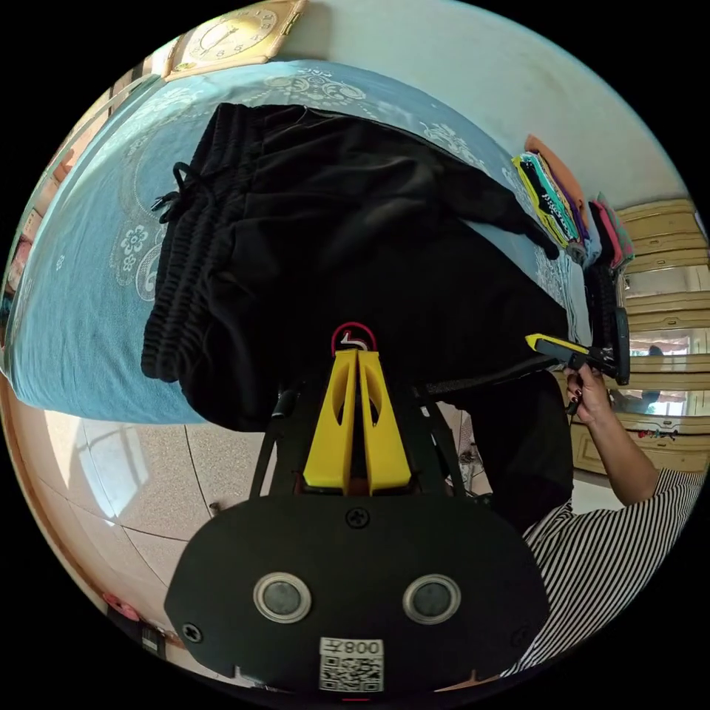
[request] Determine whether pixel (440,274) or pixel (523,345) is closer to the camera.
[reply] pixel (440,274)
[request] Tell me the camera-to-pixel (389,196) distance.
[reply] 21.2 cm
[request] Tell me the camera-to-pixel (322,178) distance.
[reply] 19.6 cm
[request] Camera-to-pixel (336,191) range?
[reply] 20.5 cm
